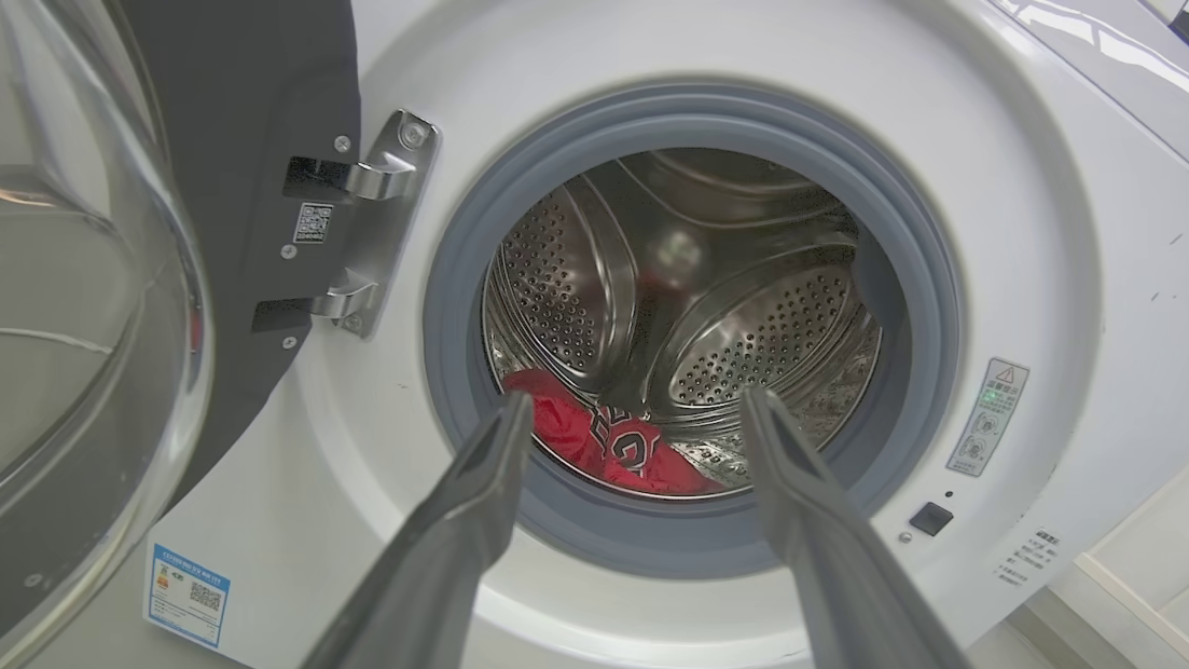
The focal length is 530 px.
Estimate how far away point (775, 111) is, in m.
0.28
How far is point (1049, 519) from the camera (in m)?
0.35
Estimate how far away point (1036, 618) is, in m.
1.38
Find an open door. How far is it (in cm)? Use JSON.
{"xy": [57, 323], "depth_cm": 18.9}
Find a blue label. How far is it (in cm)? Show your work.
Location: (189, 592)
Opposite edges: (148, 580), (224, 614)
Size in pixels = sqrt((224 - 148)^2 + (614 - 580)^2) = 83 px
Real size ≈ 7.1 cm
Distance from the camera = focal length * real size / size in pixels = 530 * 7.1 / 83 = 45.3 cm
